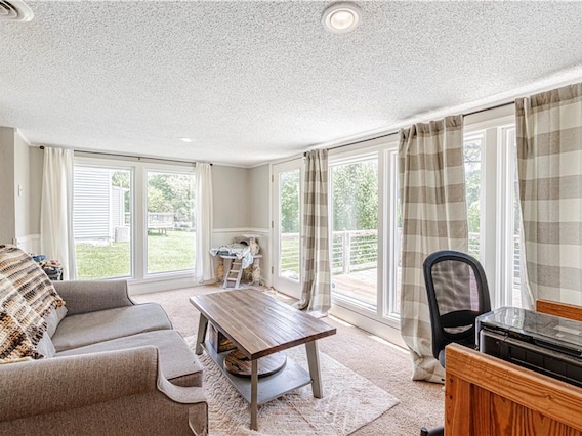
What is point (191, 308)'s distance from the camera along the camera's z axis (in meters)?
3.90

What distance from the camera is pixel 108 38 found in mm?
1427

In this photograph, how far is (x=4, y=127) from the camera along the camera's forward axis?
9.90 ft

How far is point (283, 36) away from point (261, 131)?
67.6 inches

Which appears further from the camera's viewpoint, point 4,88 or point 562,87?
point 4,88

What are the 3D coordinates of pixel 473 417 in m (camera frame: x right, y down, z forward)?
(0.44, 0.48, 0.68)

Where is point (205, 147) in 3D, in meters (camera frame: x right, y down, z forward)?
(-1.12, -0.93, 3.96)

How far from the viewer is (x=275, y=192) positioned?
476cm

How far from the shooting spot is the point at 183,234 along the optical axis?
501 cm

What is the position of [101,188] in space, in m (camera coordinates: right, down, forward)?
(-2.74, -0.42, 4.43)

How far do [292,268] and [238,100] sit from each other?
290cm

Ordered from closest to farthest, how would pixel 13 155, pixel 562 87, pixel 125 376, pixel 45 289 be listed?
pixel 125 376, pixel 562 87, pixel 45 289, pixel 13 155

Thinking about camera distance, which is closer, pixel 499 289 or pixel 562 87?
pixel 562 87

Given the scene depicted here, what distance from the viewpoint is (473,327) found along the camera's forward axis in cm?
168

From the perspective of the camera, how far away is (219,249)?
16.2ft

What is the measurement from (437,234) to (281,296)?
8.98 feet

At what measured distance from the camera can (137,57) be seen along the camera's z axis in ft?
5.25

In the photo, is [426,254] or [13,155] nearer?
[426,254]

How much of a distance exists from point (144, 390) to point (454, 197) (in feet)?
7.44

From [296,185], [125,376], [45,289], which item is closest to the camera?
[125,376]

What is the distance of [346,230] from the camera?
363cm

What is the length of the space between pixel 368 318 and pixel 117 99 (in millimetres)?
3050

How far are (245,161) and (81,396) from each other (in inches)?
164
